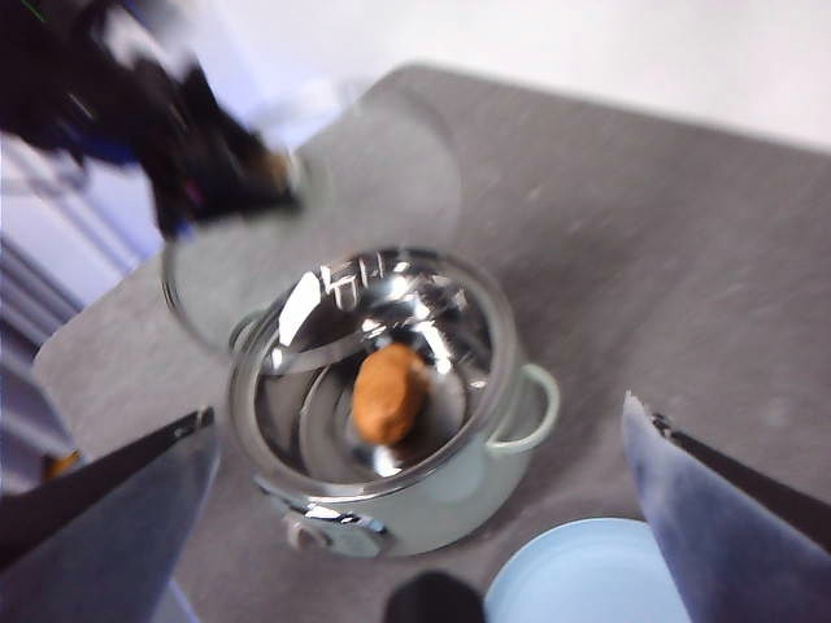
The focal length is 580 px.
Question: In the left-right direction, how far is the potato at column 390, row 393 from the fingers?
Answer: Left by 2.8 cm

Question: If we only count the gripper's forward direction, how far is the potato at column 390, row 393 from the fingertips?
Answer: About 30.2 cm

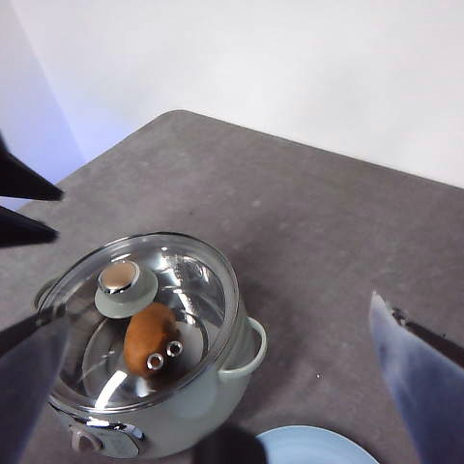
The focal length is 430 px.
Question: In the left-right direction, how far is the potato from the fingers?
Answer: Left by 8.4 cm

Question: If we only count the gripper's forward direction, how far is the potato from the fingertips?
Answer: About 30.6 cm

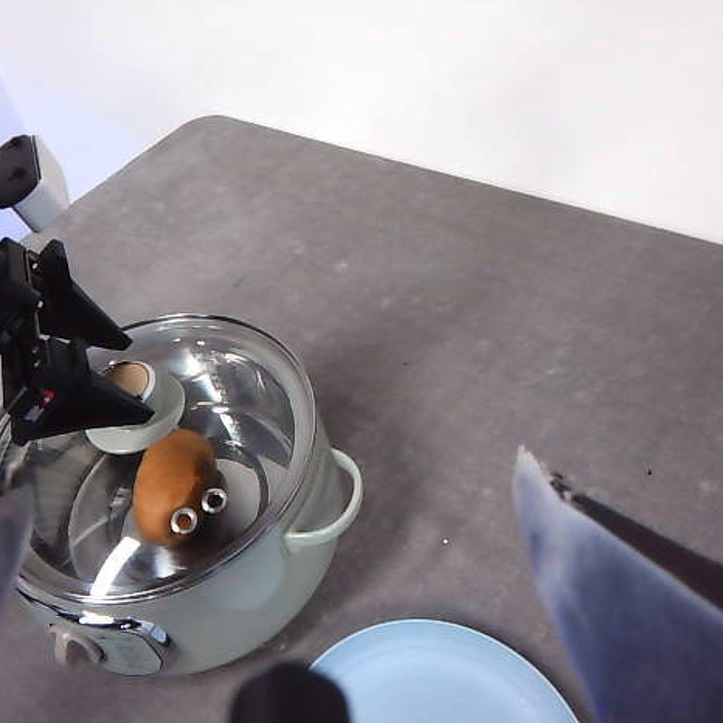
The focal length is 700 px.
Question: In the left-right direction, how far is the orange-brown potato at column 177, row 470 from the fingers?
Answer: Left by 7.3 cm

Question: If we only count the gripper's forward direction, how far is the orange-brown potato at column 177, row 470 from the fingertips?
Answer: About 32.5 cm

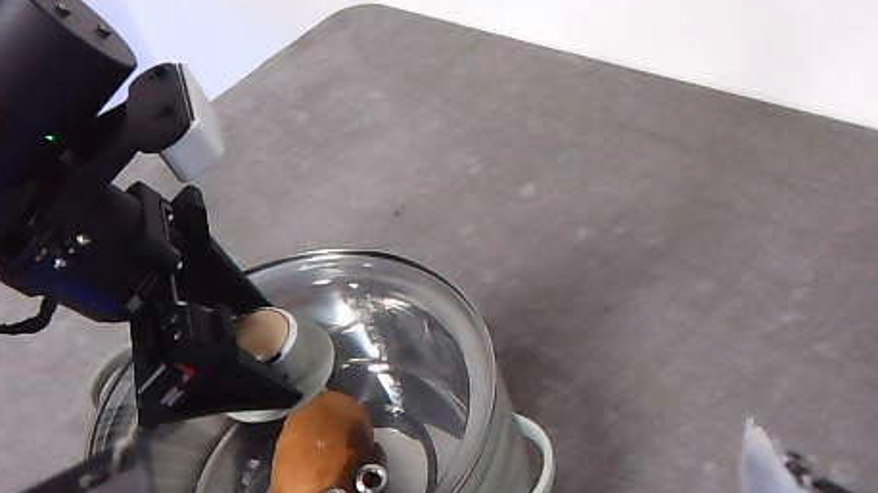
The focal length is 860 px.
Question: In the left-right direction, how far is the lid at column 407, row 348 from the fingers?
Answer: Left by 2.7 cm

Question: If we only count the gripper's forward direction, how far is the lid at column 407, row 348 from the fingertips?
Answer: About 40.3 cm

